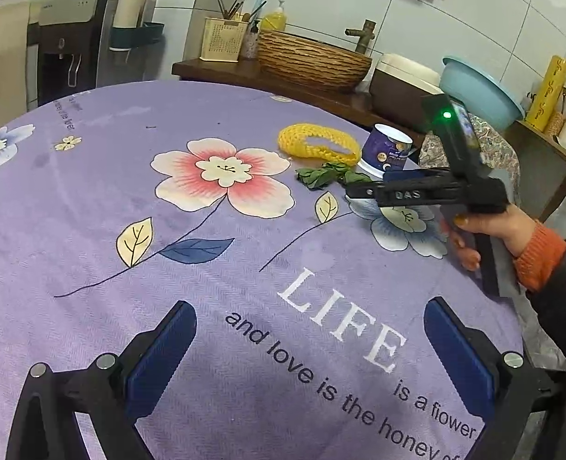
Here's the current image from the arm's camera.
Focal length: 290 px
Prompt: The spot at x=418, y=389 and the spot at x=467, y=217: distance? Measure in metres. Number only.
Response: 0.167

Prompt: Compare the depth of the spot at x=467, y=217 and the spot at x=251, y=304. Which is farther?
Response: spot at x=467, y=217

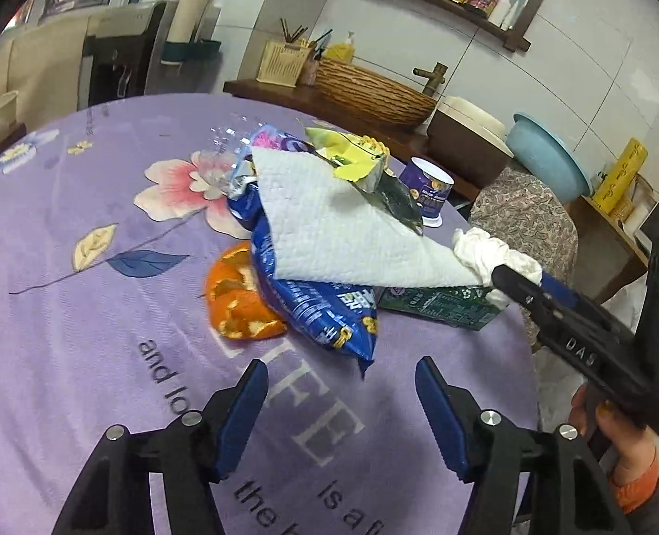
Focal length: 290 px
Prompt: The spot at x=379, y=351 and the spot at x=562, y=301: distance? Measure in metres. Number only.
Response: 0.163

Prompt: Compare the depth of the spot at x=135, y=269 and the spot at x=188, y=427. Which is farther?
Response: spot at x=135, y=269

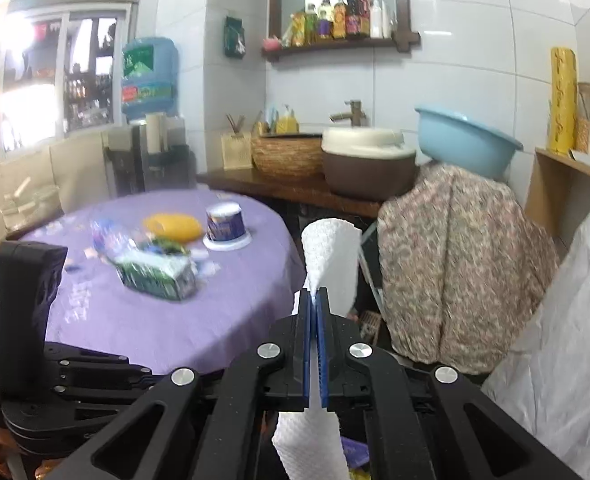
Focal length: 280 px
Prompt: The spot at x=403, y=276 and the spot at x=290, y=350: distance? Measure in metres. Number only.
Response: 0.676

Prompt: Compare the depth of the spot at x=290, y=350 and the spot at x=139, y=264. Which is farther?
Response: spot at x=139, y=264

